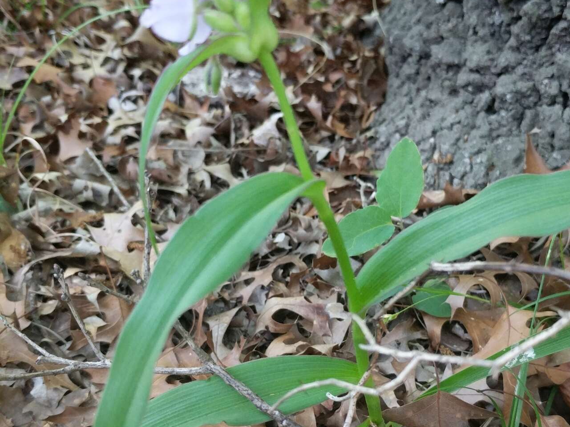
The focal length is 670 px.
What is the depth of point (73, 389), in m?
0.43
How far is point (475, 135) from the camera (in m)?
0.52
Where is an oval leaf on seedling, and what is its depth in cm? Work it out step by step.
Position in the image: (401, 180)
Opposite edges: (394, 214), (407, 137)
Apparent size = sqrt((407 - 394)^2 + (214 - 137)^2) = 78 px
Actual size: about 4.5 cm
Distance = focal length * actual size / apparent size = 670 * 4.5 / 78 = 38.7 cm
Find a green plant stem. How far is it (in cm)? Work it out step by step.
Position in the image: (327, 221)
Opposite edges: (267, 51), (382, 425)
Apparent size = sqrt((382 - 267)^2 + (425 - 51)^2) = 391 px
Actual size: about 16.8 cm
Distance = focal length * actual size / apparent size = 670 * 16.8 / 391 = 28.8 cm
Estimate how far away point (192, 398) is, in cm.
32.1
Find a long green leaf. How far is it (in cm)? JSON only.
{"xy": [149, 333], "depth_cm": 23.5}
